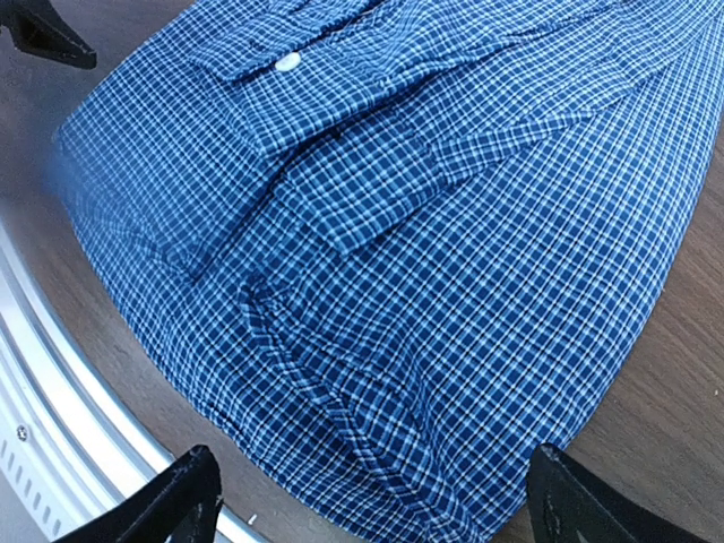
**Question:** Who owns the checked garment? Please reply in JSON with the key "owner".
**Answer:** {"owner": "can't tell from the photo"}

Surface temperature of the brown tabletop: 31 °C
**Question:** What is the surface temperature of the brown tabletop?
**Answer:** The brown tabletop's surface temperature is 31 °C.

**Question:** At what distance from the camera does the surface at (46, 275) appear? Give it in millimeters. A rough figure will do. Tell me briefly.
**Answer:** I'd estimate 173 millimeters.

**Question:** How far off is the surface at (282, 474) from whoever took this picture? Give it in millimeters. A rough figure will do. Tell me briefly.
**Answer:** 135 millimeters from the camera.

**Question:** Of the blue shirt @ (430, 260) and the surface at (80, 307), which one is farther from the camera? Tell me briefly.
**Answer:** The surface at (80, 307) is further.

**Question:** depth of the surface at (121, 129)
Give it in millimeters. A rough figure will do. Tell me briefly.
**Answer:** The surface at (121, 129) sits about 168 millimeters away.

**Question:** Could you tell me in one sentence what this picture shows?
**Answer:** A blue and white checked shirt lies crumpled on a brown wood-look surface beside a silvery metal rail, with dark gripper tips at the bottom edge.

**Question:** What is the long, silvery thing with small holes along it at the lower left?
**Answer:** A metal rail

